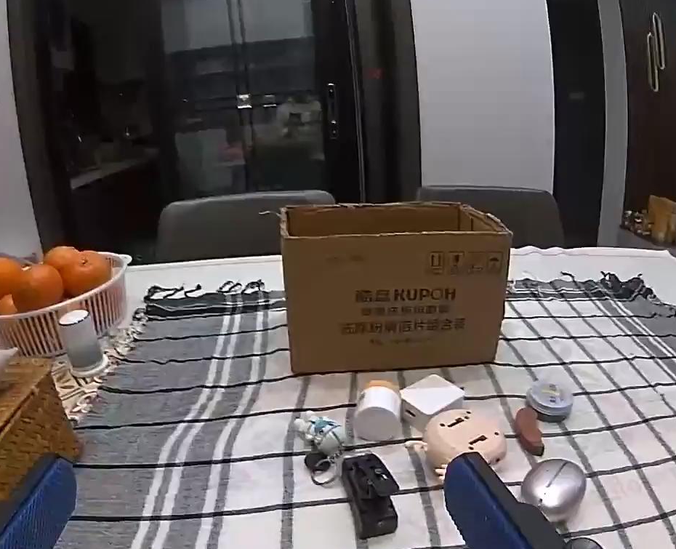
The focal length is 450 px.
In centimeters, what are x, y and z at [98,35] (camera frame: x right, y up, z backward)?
(-109.9, 122.7, -174.8)

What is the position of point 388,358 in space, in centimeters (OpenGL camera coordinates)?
(5.4, -8.7, -46.4)

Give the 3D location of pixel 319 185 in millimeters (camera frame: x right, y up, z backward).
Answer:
(-68, 356, -1776)

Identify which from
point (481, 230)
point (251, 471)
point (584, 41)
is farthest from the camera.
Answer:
point (584, 41)

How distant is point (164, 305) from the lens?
643 millimetres

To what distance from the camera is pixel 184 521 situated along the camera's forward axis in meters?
0.278

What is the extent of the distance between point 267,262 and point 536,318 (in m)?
0.479

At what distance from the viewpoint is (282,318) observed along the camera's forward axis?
23.38 inches

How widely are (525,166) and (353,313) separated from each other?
60.05 inches

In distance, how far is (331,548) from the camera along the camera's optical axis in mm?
263

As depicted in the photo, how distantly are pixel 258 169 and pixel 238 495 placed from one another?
1.554 metres

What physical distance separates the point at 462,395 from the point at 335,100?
1476 millimetres

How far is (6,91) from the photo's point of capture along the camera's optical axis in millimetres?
1357

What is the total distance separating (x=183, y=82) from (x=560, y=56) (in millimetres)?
3012

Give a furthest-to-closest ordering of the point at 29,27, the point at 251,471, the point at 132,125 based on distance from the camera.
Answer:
the point at 132,125 → the point at 29,27 → the point at 251,471

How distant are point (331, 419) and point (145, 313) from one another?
0.386 m

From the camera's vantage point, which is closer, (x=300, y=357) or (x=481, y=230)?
(x=300, y=357)

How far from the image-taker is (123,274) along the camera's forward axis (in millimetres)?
589

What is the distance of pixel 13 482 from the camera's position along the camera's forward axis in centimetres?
22.9

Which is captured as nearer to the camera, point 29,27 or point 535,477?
point 535,477

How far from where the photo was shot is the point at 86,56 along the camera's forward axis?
71.17 inches

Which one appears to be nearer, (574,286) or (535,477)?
(535,477)

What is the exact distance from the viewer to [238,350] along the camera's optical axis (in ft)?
1.702
